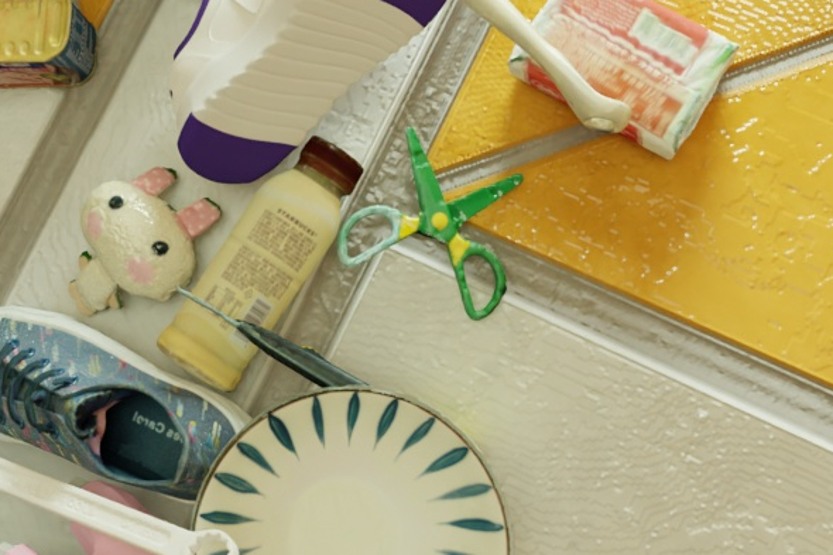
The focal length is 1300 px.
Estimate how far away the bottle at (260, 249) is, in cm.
79.1
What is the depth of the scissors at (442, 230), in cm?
78.6
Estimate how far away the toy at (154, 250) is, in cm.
81.8
